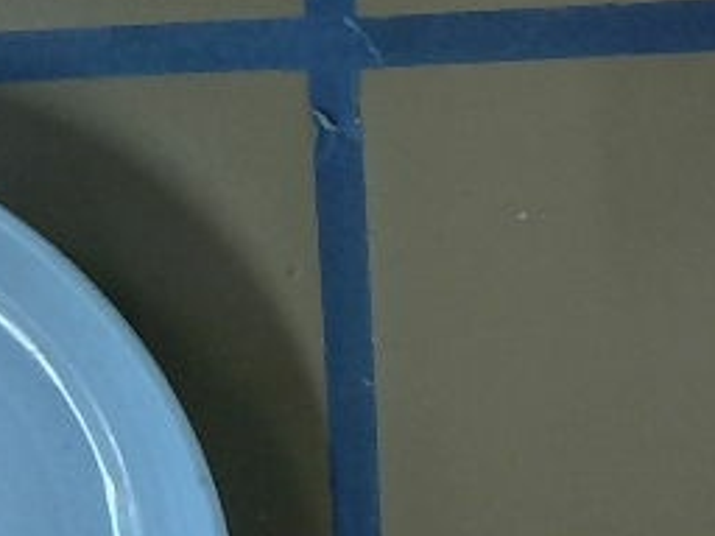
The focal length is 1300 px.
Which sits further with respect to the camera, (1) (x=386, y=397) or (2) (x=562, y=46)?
(1) (x=386, y=397)

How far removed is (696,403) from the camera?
0.861ft

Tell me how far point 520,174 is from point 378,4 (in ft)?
0.140

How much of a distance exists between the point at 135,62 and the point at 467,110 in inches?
2.56

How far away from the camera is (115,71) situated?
0.249 meters

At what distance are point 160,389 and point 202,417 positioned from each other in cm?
2.8

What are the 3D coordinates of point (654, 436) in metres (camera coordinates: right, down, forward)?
(0.059, 0.033, 0.265)

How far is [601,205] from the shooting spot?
252 millimetres

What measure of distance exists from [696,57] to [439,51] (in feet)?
0.156

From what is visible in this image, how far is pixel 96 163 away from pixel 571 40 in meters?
0.095

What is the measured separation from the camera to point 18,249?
24.0cm

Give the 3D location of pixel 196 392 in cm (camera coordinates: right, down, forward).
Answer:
(-3.3, 2.5, 26.6)

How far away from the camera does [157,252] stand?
0.849ft

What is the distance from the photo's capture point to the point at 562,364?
26.1cm

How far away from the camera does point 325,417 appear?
0.266 meters

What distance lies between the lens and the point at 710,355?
26.0cm

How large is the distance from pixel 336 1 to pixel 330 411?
0.083m

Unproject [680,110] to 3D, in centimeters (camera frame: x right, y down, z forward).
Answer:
(6.1, -3.0, 24.7)

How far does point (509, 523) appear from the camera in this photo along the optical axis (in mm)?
271
